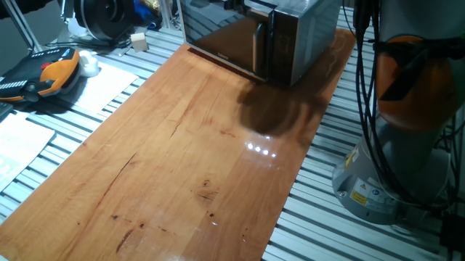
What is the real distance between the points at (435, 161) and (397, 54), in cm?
29.1
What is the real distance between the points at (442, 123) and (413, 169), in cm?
18.3
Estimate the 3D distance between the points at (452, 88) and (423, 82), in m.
0.04
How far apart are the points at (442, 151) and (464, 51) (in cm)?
27.0
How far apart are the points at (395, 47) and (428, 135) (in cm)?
14.4
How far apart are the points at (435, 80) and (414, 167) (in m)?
0.24
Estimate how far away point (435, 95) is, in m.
0.48
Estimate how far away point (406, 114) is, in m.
0.50
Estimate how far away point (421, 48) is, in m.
0.47
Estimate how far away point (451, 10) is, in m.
0.44
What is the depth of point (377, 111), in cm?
54.2
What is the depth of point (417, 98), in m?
0.49
